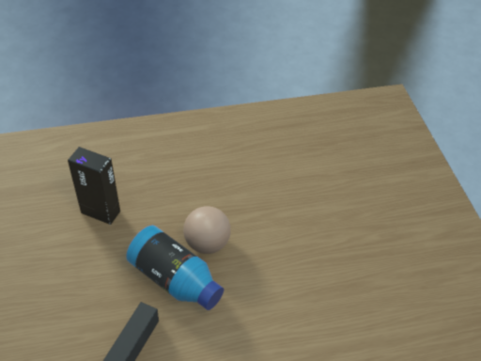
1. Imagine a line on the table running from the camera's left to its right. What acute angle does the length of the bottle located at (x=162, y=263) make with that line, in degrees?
39
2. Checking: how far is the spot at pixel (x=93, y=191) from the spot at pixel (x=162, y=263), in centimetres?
12.8
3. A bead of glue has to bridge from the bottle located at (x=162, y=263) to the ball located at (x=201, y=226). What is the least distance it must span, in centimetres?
0.9
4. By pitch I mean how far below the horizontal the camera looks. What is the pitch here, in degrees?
49
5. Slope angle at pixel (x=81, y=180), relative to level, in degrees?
90
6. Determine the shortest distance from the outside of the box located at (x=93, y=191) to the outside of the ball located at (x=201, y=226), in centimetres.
9.3
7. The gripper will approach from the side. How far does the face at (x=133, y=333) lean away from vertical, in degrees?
89
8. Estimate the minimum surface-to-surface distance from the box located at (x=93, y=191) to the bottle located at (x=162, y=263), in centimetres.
6.4
